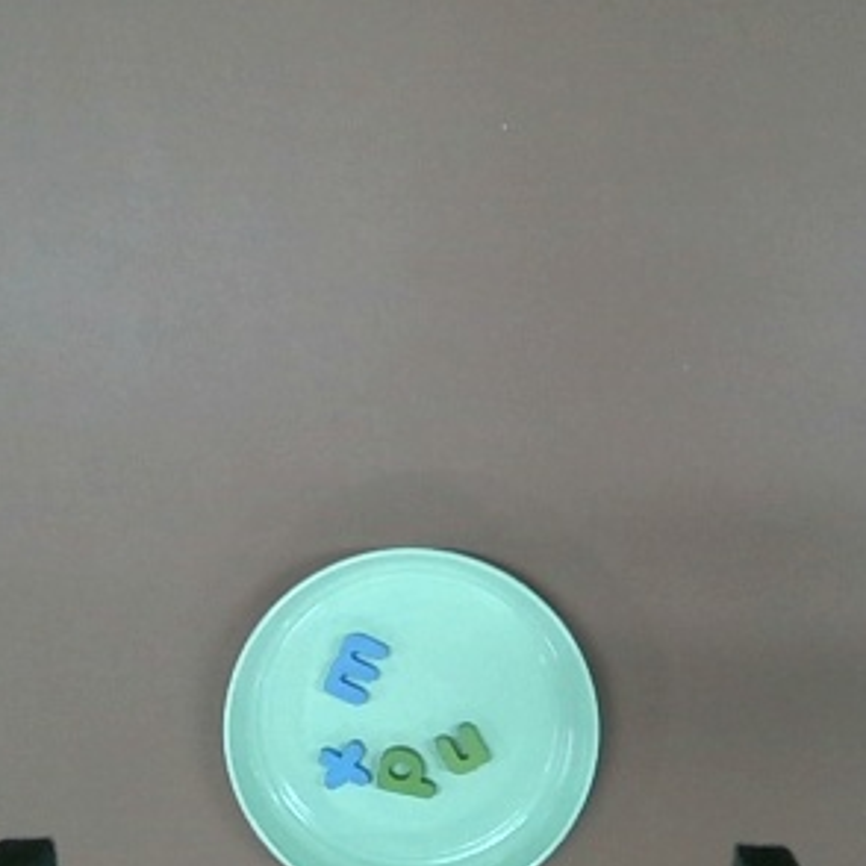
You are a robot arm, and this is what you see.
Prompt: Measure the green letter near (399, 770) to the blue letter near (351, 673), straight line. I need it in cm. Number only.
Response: 5.9

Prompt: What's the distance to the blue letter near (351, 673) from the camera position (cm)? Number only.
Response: 62.2

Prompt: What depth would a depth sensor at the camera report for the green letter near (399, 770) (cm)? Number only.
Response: 62.4

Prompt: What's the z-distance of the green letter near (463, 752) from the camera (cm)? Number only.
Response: 62.4

